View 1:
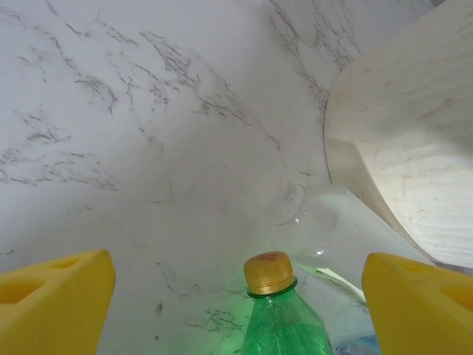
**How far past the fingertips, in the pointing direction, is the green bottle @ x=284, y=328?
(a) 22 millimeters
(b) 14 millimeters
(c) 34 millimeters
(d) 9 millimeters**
c

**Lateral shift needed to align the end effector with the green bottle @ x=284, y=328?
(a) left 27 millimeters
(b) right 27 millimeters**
b

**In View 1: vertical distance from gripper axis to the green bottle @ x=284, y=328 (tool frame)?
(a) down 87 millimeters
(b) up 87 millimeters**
a

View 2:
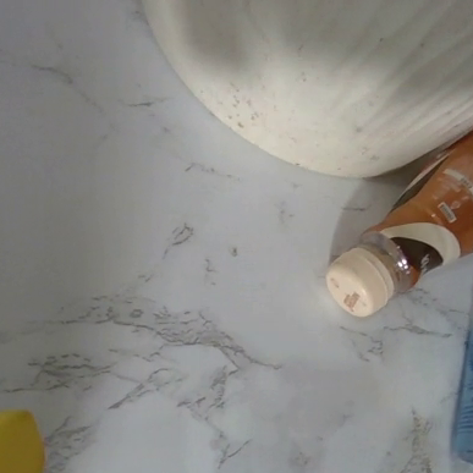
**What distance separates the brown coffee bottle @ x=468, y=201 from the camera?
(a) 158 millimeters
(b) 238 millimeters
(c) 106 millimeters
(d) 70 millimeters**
b

